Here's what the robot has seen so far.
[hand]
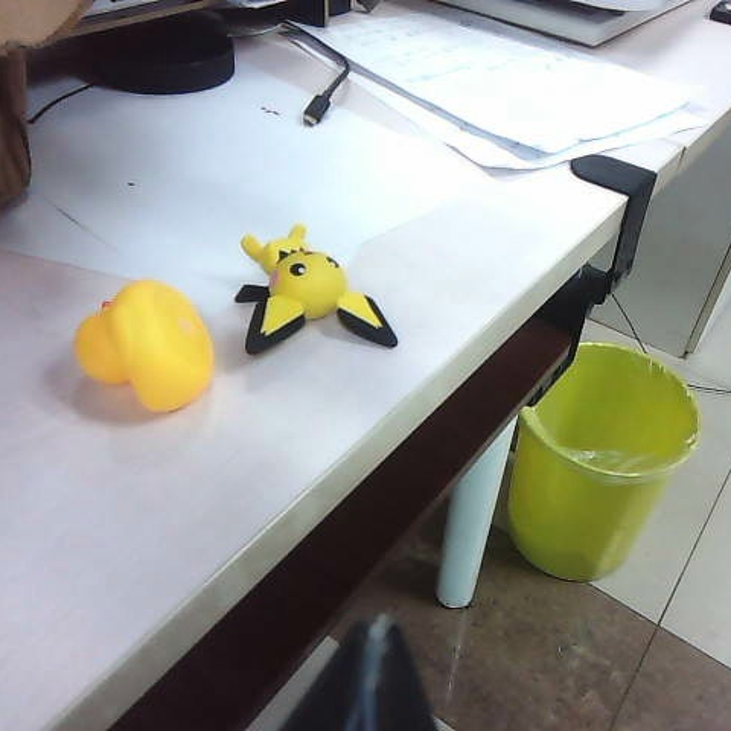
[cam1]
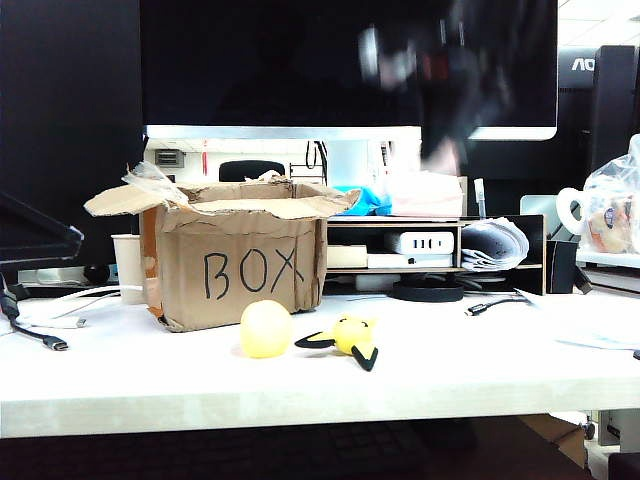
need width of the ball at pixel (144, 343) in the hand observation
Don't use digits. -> four centimetres
